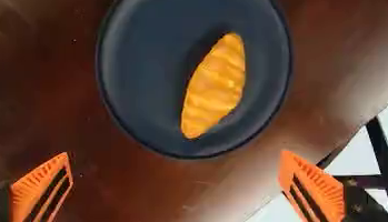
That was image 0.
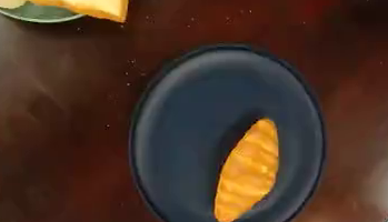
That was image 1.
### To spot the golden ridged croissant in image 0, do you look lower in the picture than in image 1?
no

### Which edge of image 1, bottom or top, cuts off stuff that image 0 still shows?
bottom

